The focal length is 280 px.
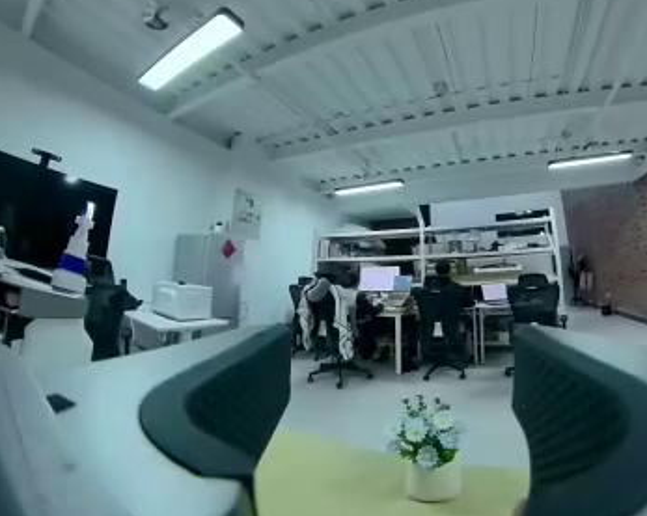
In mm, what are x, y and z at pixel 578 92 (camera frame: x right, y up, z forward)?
(2424, 1526, 1670)

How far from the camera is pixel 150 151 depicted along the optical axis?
273.9cm

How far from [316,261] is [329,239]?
0.437m

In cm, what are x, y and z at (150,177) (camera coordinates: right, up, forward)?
(-182.8, 73.2, 277.9)

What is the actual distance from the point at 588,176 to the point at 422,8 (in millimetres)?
3893

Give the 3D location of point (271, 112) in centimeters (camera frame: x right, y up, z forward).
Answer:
(-64.3, 156.8, 292.2)

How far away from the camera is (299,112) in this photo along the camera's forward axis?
2.824 m

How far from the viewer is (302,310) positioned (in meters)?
3.184

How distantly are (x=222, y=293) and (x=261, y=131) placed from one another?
197.5cm

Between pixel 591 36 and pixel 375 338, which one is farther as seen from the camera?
pixel 375 338

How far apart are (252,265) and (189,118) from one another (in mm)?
1954

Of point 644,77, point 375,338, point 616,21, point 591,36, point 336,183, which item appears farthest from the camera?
point 336,183

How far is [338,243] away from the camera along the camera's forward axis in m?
4.914

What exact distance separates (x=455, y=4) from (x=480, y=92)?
4.061 ft

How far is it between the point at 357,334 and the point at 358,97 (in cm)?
244.5

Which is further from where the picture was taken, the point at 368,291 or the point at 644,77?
the point at 368,291

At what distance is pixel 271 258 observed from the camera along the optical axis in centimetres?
409.7

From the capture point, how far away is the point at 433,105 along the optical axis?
241.9 centimetres

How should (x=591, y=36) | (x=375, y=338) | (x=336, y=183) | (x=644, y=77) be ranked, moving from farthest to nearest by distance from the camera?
(x=336, y=183) > (x=375, y=338) > (x=644, y=77) > (x=591, y=36)

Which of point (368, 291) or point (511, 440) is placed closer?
point (511, 440)

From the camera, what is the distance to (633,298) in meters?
3.036

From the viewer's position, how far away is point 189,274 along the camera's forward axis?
9.537 feet

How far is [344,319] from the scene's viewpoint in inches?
114.91
